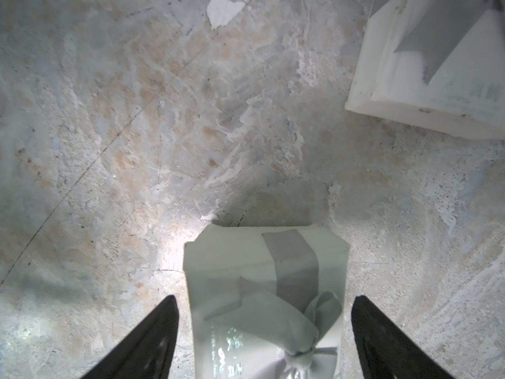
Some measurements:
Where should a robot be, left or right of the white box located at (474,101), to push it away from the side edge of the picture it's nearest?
Right

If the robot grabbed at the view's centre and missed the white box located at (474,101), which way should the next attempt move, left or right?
Right

